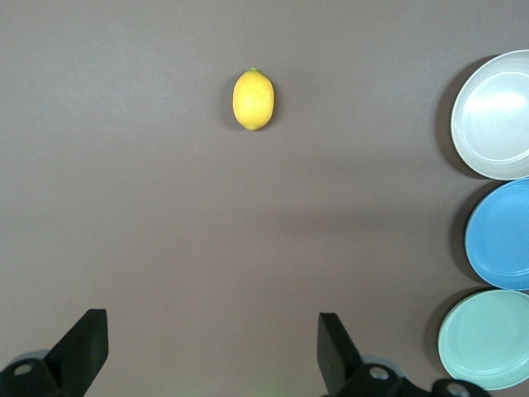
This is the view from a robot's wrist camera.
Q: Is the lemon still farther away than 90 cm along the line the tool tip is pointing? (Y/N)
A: N.
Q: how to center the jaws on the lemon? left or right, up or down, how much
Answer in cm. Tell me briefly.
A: Adjust 3.4 cm to the right and 18.1 cm up.
